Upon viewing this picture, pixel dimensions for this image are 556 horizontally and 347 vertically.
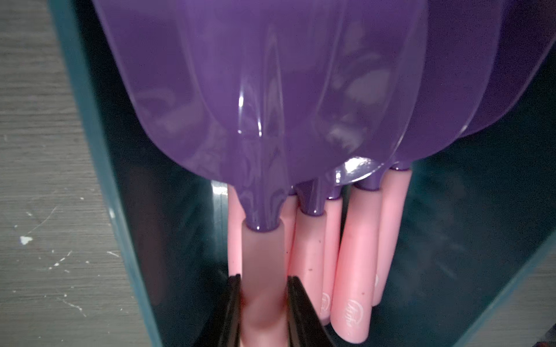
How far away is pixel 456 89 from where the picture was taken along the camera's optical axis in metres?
0.077

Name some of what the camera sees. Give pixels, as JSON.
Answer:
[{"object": "purple shovel", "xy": [261, 104]}]

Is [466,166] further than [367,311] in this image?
No

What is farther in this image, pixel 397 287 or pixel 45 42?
pixel 397 287

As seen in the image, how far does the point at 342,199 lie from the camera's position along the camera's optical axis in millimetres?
120

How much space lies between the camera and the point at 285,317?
0.261 ft

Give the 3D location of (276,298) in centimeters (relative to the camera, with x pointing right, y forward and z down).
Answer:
(0.4, 7.8, 4.6)

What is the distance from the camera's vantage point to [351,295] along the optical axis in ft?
0.399

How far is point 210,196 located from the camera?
13.8cm

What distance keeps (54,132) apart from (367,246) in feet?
0.660

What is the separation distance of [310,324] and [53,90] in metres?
0.170

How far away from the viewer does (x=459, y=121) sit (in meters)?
0.081

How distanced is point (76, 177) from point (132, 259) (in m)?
0.100

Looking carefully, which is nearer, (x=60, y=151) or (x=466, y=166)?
(x=466, y=166)

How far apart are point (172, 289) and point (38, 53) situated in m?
0.138

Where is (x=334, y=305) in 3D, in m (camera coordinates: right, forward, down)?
(0.045, 0.129, 0.081)

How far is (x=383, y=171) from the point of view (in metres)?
0.104

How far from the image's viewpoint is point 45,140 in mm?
122
